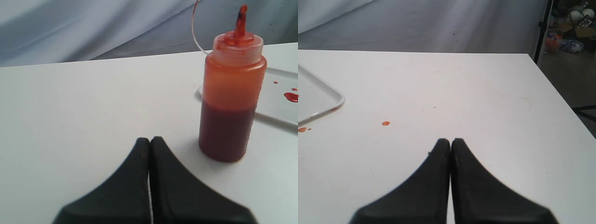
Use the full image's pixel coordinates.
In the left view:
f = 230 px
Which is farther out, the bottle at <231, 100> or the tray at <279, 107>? The tray lies farther out.
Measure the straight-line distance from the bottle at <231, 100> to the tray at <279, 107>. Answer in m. Straight line: 0.225m.
